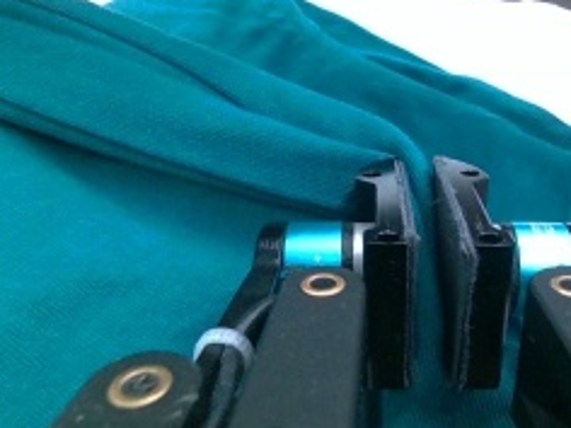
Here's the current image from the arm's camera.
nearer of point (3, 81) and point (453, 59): point (3, 81)
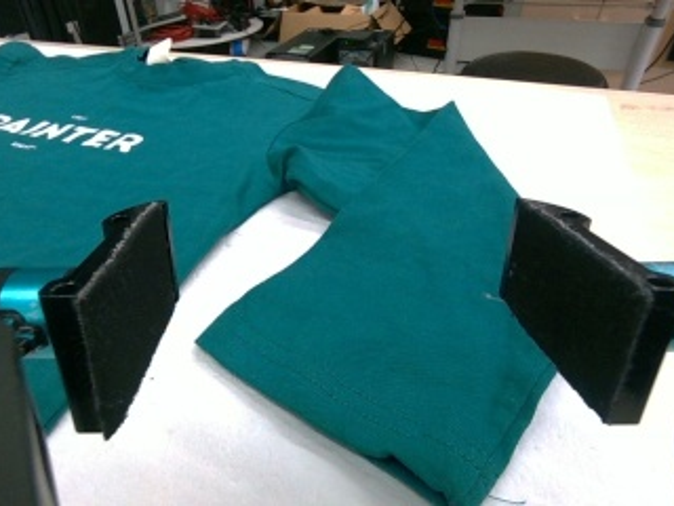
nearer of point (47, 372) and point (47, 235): point (47, 372)
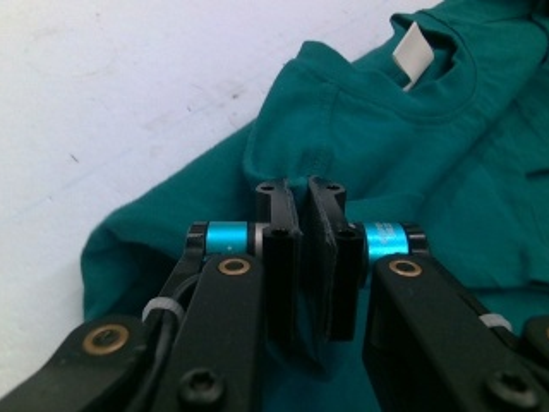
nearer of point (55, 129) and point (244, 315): point (244, 315)
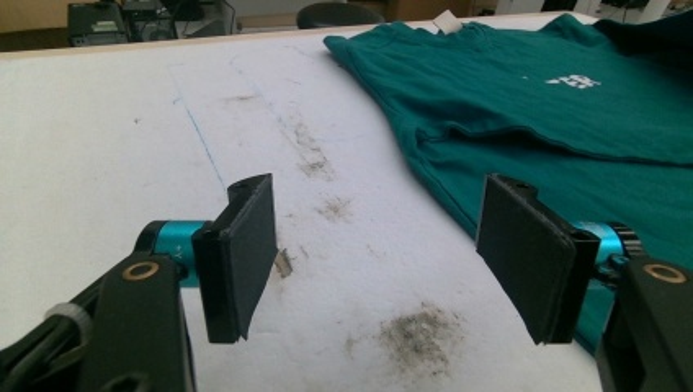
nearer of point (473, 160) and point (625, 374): point (625, 374)
